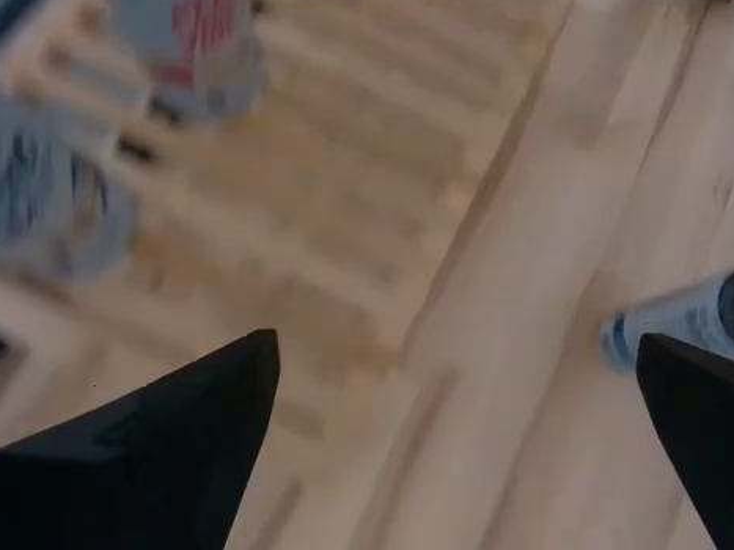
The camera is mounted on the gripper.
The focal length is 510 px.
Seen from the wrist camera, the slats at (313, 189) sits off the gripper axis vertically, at 0.005 meters up.
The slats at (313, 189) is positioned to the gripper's left.
